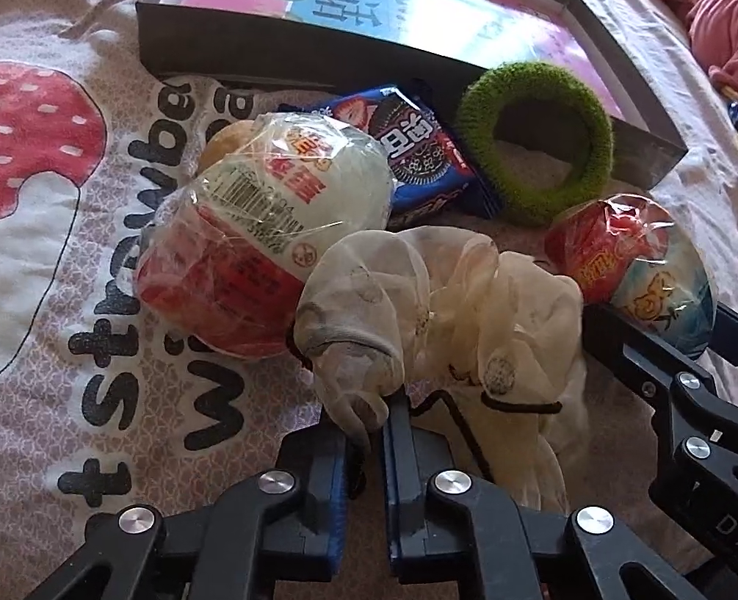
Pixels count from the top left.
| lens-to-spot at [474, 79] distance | 18.0 centimetres |
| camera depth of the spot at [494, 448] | 11.3 centimetres |
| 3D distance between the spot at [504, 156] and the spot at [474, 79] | 4.0 centimetres |
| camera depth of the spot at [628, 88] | 25.8 centimetres |
